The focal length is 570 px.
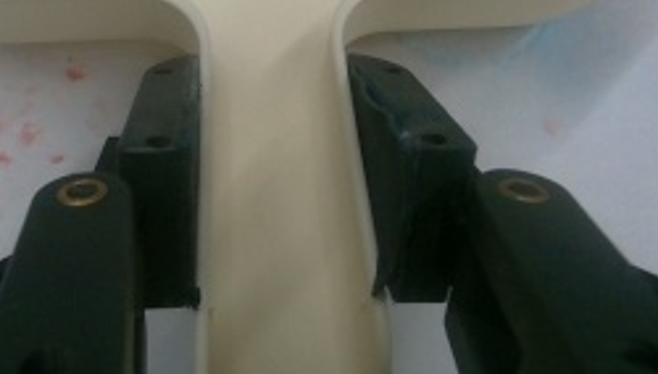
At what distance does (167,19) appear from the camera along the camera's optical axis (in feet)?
0.336

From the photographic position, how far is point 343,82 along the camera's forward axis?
0.101m

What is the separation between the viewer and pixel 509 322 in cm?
6.6

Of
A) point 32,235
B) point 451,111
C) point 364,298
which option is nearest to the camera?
point 32,235

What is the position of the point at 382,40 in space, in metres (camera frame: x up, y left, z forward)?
(0.034, -0.012, 0.135)

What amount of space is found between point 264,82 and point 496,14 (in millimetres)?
49

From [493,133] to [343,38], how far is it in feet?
0.158

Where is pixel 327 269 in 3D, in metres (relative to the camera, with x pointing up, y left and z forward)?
(-0.015, 0.001, 0.104)

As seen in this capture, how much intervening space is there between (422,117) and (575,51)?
81 millimetres

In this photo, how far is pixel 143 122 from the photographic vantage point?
79 mm

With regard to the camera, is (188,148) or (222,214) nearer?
(188,148)

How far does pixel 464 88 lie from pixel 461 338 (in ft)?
0.249

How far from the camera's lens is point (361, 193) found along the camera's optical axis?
0.098m

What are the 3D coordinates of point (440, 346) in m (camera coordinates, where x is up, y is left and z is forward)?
(-0.032, -0.022, 0.123)

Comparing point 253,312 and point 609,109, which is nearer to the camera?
point 253,312

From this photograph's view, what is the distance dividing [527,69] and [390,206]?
7.8cm

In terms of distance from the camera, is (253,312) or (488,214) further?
(253,312)

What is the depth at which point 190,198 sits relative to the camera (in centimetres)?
7.6

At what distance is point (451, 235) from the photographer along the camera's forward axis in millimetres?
79

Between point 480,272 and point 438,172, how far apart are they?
14 millimetres

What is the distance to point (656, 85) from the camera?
14.6 cm

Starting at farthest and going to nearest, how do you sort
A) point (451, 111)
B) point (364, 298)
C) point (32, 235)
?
1. point (451, 111)
2. point (364, 298)
3. point (32, 235)

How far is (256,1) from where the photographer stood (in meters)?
0.117
